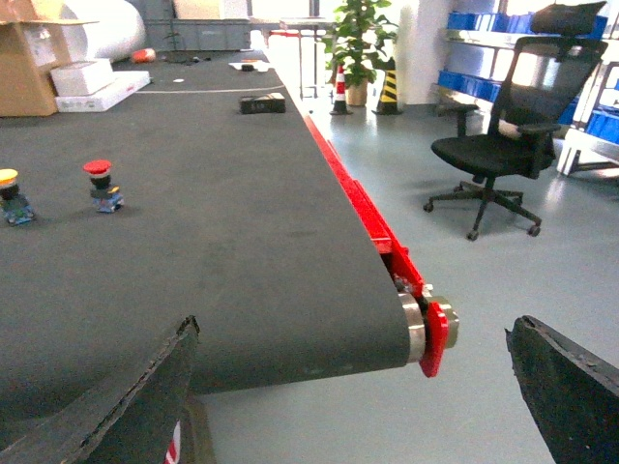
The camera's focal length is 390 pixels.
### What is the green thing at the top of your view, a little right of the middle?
It is a leafy plant.

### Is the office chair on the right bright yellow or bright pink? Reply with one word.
Black

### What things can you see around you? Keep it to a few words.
Conveyor belt, small containers, office chair, plant, cones, boxes.

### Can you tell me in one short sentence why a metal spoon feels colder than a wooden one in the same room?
Metal conducts heat away from your hand faster than wood does.

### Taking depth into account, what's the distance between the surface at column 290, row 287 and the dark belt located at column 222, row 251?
126 mm.

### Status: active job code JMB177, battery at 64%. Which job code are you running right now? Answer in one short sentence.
The active job code is JMB177.

